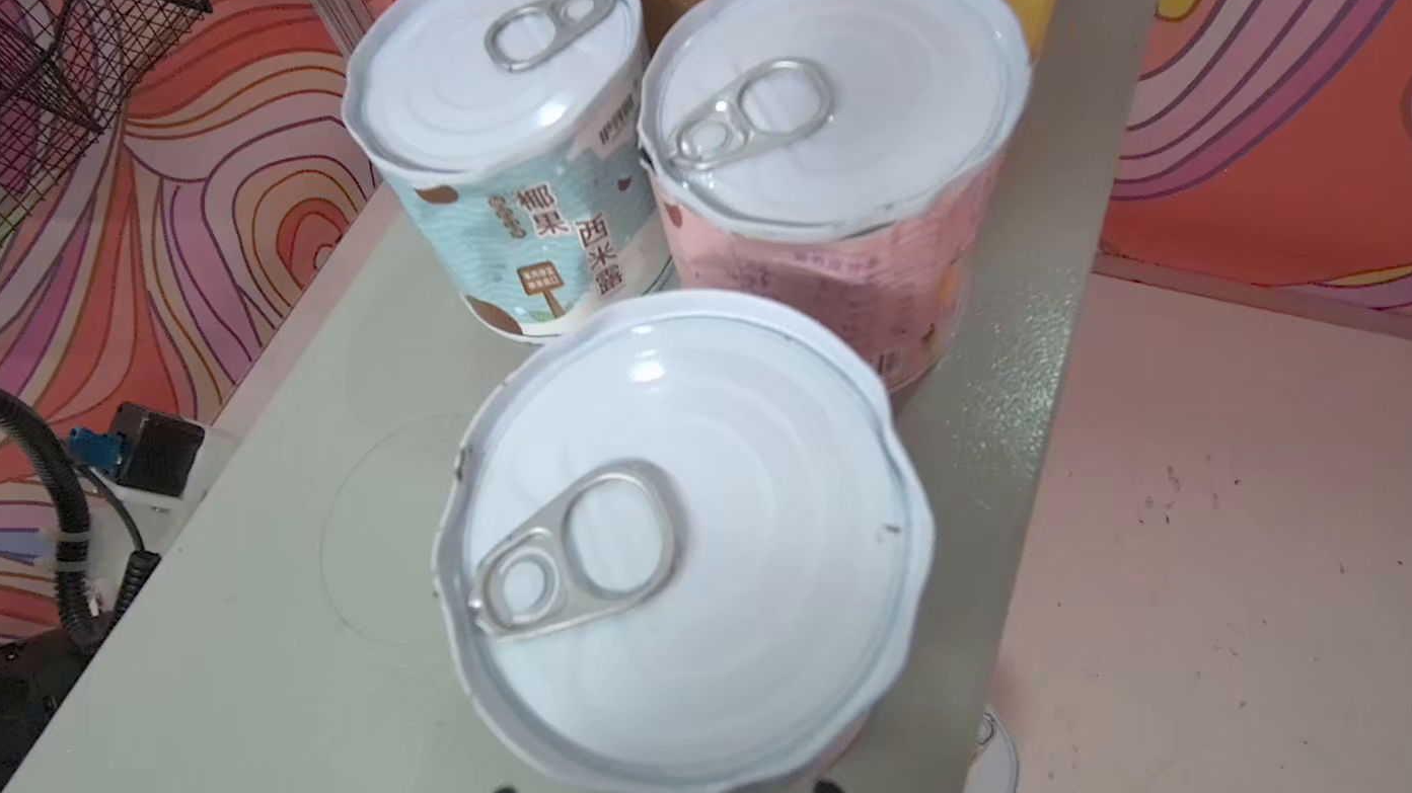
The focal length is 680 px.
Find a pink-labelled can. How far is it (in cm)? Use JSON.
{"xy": [836, 88], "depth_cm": 13.6}
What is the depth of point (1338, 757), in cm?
40.1
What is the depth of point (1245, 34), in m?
0.429
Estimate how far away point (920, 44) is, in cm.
13.5
